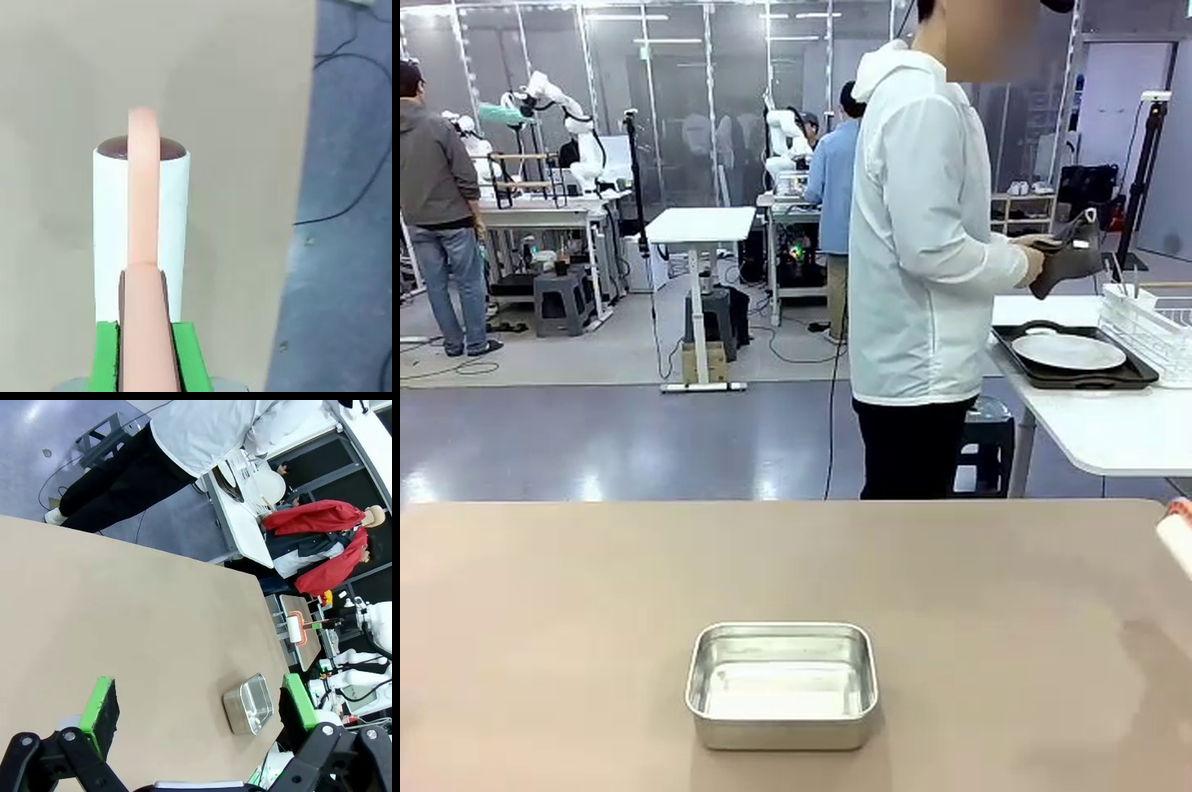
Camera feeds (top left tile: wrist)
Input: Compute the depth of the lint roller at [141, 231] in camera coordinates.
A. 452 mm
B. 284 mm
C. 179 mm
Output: C
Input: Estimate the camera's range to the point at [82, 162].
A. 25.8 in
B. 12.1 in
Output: B
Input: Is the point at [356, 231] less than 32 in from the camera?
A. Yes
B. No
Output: B
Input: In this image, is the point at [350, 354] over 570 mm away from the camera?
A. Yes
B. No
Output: A
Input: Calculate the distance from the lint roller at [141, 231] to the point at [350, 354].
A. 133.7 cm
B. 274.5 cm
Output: A
